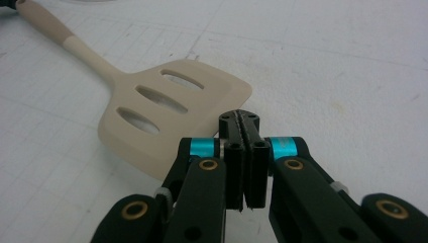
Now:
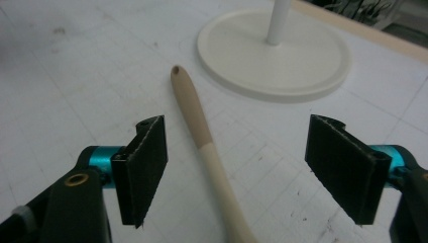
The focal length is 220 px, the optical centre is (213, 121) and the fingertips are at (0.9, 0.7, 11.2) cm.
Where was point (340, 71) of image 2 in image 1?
out of view
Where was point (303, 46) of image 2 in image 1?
out of view
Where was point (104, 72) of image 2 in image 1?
out of view
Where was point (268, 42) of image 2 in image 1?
out of view
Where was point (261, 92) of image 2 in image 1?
out of view
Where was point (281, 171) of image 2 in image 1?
[147, 35]
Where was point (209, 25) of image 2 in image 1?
out of view
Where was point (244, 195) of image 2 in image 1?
[118, 61]
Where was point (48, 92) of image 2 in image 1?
out of view
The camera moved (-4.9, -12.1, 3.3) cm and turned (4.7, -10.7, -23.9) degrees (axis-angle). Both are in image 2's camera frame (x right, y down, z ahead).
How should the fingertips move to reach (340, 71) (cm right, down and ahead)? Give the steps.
Same point in image 1: out of view, so can't triangulate
Depth by eye: about 26.7 cm
Right of the camera = (x - centre x) * depth / focal length = (340 - 213) * 26.7 / 220 = 15.4 cm
Down from the camera = (y - centre y) * depth / focal length = (71 - 121) * 26.7 / 220 = -6.1 cm
Offset = (right, down, depth) - fingertips = (15.4, -6.1, 26.7) - (0.9, 0.7, 11.2) = (14.5, -6.8, 15.5) cm
If I closed now, would that point be between the fingertips? no
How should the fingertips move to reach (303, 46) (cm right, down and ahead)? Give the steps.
Same point in image 1: out of view, so can't triangulate
Depth by eye: about 29.8 cm
Right of the camera = (x - centre x) * depth / focal length = (303 - 213) * 29.8 / 220 = 12.2 cm
Down from the camera = (y - centre y) * depth / focal length = (46 - 121) * 29.8 / 220 = -10.2 cm
Offset = (right, down, depth) - fingertips = (12.2, -10.2, 29.8) - (0.9, 0.7, 11.2) = (11.3, -10.9, 18.6) cm
If I closed now, would that point be between the fingertips? no
